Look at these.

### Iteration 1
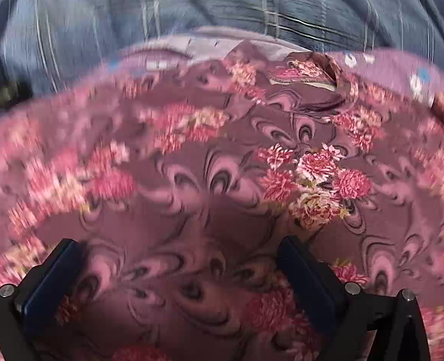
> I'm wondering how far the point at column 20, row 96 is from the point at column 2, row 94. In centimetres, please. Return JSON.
{"answer_cm": 3.5}
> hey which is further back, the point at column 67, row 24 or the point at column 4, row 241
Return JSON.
{"answer": "point at column 67, row 24"}

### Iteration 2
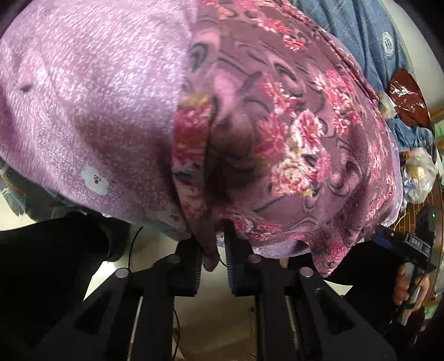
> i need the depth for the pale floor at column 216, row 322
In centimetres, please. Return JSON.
{"answer_cm": 34.8}
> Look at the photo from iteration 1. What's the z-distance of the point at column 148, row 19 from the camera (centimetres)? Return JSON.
{"answer_cm": 21.2}
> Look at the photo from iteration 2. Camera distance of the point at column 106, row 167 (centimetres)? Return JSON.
{"answer_cm": 6.0}
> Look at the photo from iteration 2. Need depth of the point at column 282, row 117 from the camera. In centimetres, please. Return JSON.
{"answer_cm": 6.8}
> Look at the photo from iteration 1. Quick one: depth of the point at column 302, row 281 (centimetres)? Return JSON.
{"answer_cm": 9.0}
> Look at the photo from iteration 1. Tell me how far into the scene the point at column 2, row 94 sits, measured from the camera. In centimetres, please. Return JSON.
{"answer_cm": 21.3}
